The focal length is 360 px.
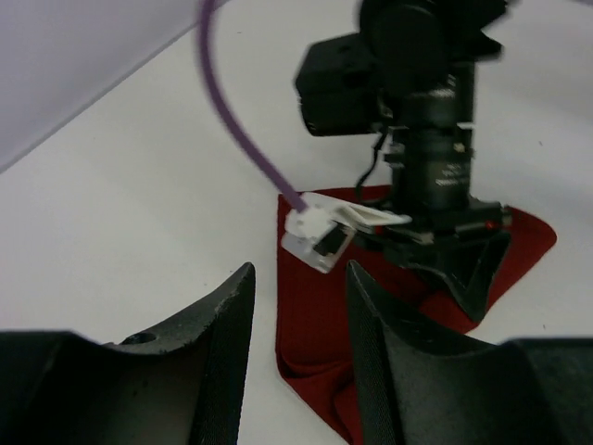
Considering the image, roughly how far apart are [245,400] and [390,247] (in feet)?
0.616

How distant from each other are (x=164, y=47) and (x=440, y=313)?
0.548 m

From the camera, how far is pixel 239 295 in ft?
0.358

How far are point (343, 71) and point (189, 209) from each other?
249 millimetres

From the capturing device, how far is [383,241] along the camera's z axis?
0.251m

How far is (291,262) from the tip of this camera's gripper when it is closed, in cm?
21.6

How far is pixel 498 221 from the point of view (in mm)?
258

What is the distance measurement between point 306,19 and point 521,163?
371mm

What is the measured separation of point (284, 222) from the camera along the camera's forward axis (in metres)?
0.386

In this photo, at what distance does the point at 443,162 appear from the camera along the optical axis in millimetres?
240

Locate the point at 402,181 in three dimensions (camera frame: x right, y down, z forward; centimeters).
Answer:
(7.1, -3.0, 25.5)

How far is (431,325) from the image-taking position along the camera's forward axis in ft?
0.286

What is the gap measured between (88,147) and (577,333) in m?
0.584

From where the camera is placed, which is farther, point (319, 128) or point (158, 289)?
point (158, 289)

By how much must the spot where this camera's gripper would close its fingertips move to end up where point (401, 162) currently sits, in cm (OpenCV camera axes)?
(7.1, -6.1, 10.3)

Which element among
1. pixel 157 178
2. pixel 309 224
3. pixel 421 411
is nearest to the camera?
pixel 421 411

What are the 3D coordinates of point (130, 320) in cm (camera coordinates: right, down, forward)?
(-17.3, 9.7, 36.3)

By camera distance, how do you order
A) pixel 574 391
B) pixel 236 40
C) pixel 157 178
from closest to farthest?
pixel 574 391 → pixel 157 178 → pixel 236 40

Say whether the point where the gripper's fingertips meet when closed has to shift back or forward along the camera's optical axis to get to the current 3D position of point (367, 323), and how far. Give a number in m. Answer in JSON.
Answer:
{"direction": "back", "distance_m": 0.054}

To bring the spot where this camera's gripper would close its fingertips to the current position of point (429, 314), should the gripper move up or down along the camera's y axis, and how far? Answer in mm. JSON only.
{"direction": "down", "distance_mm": 59}

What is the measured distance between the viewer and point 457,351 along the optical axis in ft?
0.211

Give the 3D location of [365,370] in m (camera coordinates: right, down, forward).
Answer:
(0.018, 0.040, 0.099)

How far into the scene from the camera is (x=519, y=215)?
0.350 m

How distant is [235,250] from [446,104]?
0.803 feet

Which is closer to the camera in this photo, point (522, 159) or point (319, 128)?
point (319, 128)

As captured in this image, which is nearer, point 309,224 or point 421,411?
point 421,411

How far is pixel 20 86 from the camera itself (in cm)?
45.7
